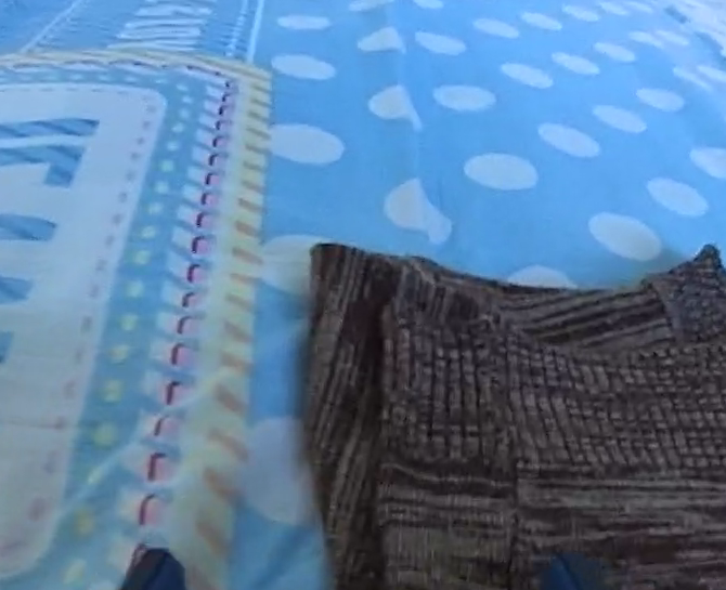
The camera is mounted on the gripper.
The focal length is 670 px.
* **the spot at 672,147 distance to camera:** 33 cm
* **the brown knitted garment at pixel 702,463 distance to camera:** 16 cm
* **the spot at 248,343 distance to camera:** 18 cm
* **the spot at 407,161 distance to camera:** 26 cm
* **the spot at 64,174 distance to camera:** 23 cm
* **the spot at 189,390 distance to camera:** 16 cm
